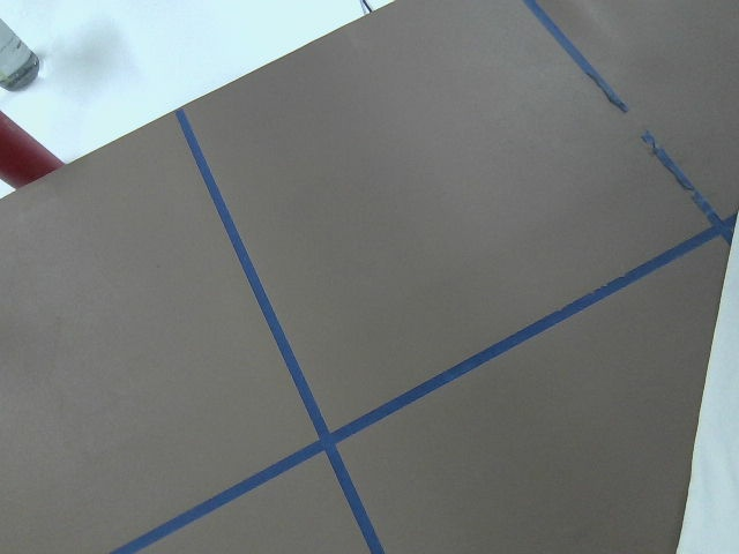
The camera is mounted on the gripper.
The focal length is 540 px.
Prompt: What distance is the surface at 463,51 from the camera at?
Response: Around 58.3 centimeters

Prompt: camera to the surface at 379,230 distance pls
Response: Around 52.5 centimeters

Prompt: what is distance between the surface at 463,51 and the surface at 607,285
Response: Around 29.5 centimeters

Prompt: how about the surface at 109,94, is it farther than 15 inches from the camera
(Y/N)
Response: Y

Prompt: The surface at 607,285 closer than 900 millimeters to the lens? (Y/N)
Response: Y

